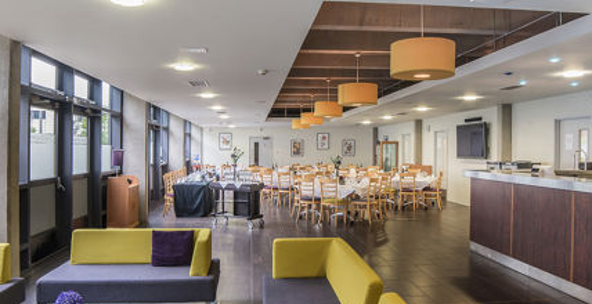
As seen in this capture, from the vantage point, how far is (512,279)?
16.4ft

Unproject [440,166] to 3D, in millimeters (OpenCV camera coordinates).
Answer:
(4418, 480, 13659)

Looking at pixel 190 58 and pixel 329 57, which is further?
pixel 329 57

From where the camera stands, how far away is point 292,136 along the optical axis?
67.2 ft

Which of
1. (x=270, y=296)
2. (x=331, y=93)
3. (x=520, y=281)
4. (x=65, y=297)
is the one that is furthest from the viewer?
(x=331, y=93)

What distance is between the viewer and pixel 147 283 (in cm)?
346

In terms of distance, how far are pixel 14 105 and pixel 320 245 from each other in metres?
3.20

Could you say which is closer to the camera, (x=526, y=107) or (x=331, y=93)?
(x=526, y=107)

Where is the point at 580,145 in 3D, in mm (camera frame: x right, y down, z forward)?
(5364, -94, 8564)

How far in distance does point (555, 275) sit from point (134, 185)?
6844mm

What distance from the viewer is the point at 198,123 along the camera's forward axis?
17734mm

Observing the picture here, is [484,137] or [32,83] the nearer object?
[32,83]

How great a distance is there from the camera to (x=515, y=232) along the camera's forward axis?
5.45m

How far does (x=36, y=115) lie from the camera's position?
5.63 m

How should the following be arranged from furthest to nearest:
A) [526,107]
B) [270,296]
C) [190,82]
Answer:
[526,107], [190,82], [270,296]

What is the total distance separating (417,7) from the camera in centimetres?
551

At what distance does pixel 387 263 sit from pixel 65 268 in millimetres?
3731

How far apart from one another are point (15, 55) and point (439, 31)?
495 centimetres

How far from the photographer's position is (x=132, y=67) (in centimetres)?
588

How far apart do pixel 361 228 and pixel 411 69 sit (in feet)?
15.3

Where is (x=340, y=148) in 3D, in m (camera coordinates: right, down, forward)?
(2.01, -0.12, 20.23)

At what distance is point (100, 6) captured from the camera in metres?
3.44

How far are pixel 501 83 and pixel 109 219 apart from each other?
23.6 feet
